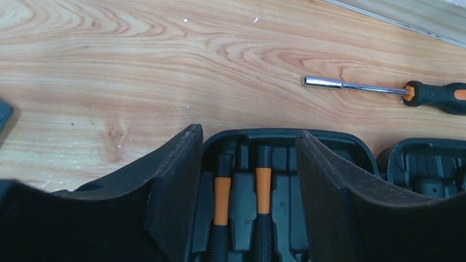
If something is placed just right of the small screwdriver at (458, 99) in the picture, is it on the side of the small screwdriver at (458, 99) that faces the orange-and-black-handled screwdriver at (218, 237)? no
If this image were projected onto a see-through screen, is the small screwdriver at (458, 99) on the left or right for viewers on the projector's side? right
With pixel rows counted downward from the top edge, which has the larger row number, the orange-and-black-handled screwdriver at (218, 237) or the small screwdriver at (458, 99)? the orange-and-black-handled screwdriver
